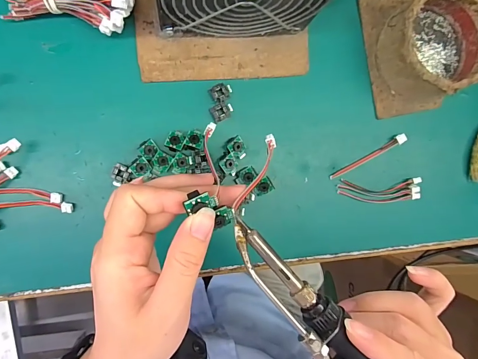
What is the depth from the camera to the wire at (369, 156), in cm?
28.9
